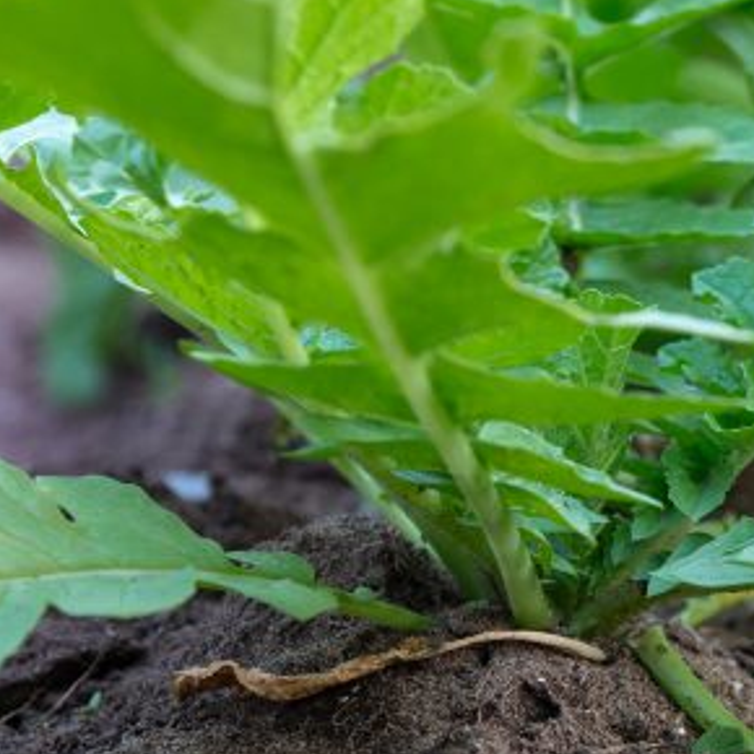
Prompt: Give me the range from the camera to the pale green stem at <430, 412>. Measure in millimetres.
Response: 565mm

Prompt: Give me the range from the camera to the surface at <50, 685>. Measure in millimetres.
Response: 685mm

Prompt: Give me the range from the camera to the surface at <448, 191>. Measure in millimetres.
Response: 514mm

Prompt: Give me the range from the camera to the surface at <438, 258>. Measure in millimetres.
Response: 532mm

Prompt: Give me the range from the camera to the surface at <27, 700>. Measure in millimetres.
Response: 680mm

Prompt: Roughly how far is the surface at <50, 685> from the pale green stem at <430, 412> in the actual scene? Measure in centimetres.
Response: 17.0cm

